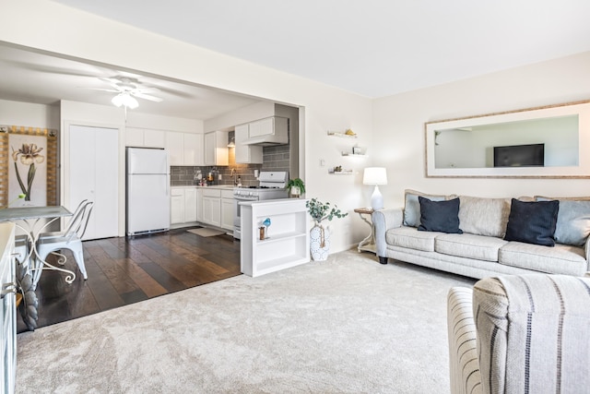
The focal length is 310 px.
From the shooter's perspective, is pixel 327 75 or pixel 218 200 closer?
pixel 327 75

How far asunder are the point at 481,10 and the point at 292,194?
2.69m

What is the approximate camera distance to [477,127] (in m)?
3.98

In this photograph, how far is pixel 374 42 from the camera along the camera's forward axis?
9.89ft

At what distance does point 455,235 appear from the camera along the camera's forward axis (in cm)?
348

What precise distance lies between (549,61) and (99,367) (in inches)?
198

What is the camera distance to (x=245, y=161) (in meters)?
5.84

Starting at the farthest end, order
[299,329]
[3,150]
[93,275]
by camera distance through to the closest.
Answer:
[3,150] > [93,275] > [299,329]

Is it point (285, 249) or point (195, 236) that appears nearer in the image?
point (285, 249)

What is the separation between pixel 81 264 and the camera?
336cm

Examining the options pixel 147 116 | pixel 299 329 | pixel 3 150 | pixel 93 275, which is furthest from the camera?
pixel 147 116

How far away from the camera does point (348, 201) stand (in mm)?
4754

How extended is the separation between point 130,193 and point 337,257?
413cm

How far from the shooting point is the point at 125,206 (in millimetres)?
5898

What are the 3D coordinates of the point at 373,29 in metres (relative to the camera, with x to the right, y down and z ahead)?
(0.70, -1.49, 2.73)

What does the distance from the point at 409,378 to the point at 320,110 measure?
343 centimetres

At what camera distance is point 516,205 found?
3232 millimetres

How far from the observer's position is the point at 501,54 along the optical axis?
3.31 m

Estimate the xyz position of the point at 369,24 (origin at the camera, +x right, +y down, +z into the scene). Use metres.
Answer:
(0.64, -1.49, 2.65)

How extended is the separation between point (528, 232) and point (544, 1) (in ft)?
6.57

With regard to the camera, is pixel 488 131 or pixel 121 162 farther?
pixel 121 162

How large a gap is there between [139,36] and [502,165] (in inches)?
165

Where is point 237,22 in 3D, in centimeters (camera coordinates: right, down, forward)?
(-50, -150, 264)
